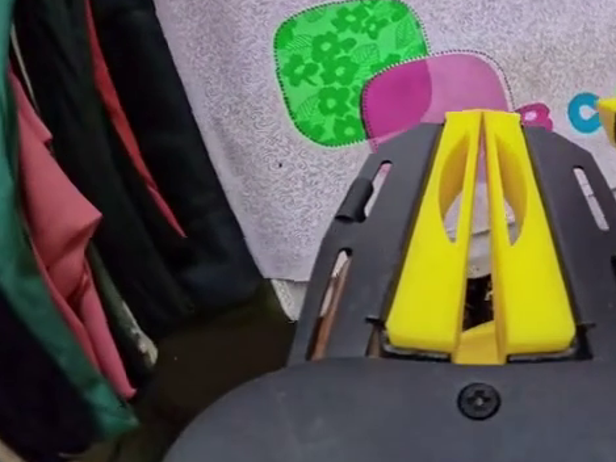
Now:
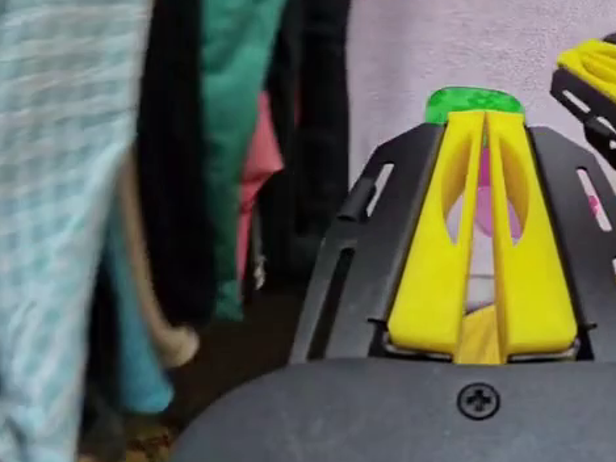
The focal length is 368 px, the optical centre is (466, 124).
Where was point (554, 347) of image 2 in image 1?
on the gripper
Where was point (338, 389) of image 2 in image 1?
on the gripper
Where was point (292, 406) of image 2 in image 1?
on the gripper
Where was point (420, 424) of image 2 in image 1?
on the gripper
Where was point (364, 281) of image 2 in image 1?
on the gripper
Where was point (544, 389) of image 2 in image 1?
on the gripper
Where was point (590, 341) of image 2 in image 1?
on the gripper
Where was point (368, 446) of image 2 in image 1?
on the gripper
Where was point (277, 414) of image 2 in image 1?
on the gripper
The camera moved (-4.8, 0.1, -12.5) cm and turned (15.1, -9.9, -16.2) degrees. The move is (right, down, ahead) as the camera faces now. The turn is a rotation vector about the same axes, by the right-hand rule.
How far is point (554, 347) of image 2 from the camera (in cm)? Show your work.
In image 1: it moves with the camera, so can't triangulate
Depth by eye: about 6.1 cm
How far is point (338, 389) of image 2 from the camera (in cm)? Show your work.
In image 1: it moves with the camera, so can't triangulate
Depth by eye: about 4.7 cm
